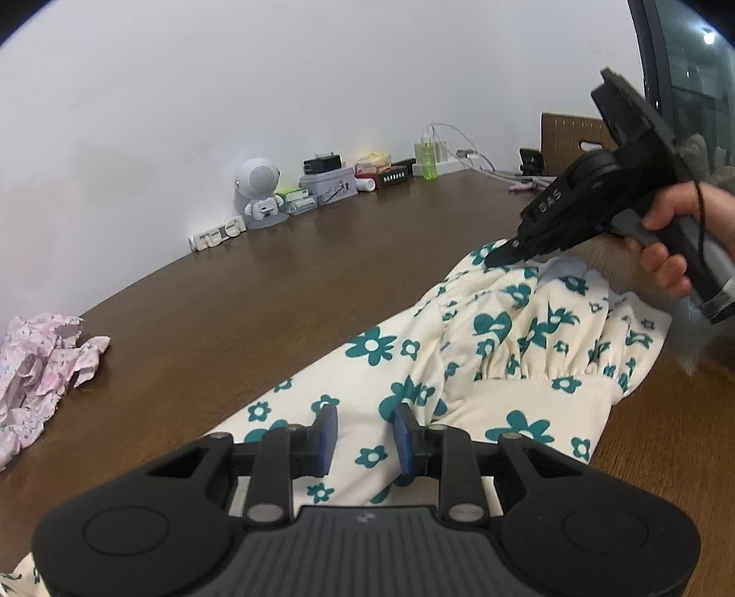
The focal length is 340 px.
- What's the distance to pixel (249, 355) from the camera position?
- Close to 25.8 cm.
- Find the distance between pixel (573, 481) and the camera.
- 6.3 cm, roughly.
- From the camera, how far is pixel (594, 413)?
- That's 14.2 cm.
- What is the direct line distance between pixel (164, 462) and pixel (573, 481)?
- roughly 10.2 cm
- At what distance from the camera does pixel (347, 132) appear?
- Its depth is about 71.1 cm.
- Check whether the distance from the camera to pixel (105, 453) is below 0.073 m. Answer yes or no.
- no
